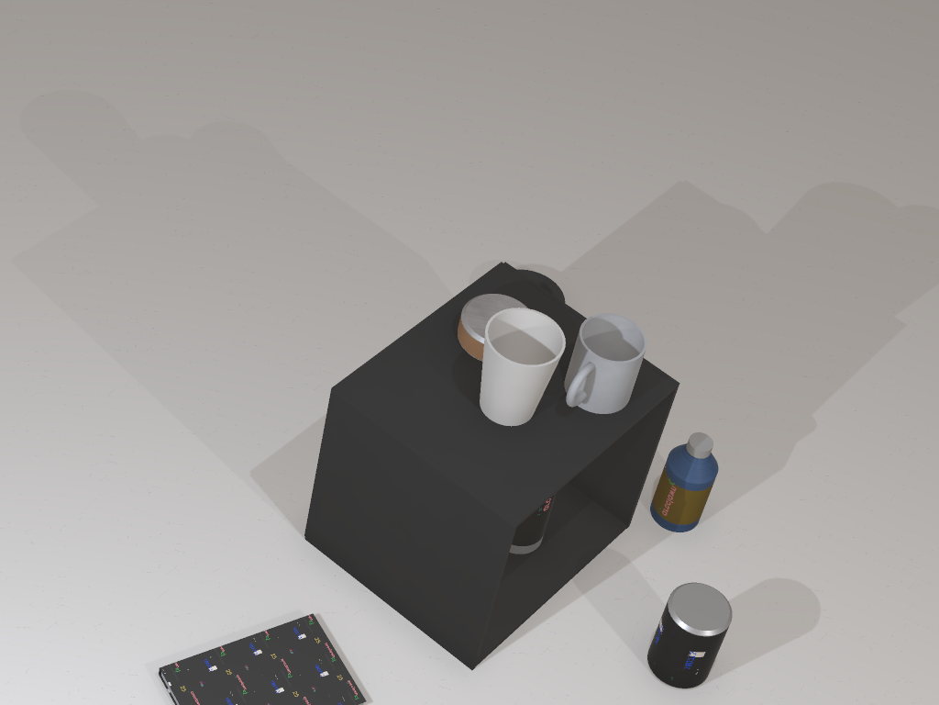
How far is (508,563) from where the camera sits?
8.401ft

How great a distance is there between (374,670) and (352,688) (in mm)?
46

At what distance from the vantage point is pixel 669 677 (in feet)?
8.10

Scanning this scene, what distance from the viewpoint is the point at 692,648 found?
2.42 metres

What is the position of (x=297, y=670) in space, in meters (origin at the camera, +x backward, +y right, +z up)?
(-2.396, -0.190, -0.350)

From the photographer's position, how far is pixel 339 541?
98.25 inches

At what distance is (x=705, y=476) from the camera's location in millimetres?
2583

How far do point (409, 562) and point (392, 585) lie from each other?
0.06 meters

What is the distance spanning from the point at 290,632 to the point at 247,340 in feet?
1.52

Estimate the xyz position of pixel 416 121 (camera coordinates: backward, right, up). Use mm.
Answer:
(-3096, -75, 329)

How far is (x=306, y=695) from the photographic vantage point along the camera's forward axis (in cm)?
237.5

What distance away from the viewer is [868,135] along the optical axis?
3252 millimetres

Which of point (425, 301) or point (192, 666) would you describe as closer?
point (192, 666)

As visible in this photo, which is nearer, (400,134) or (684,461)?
(684,461)

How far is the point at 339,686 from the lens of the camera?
7.844ft

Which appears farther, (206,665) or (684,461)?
(684,461)

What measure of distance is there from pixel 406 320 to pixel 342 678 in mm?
583

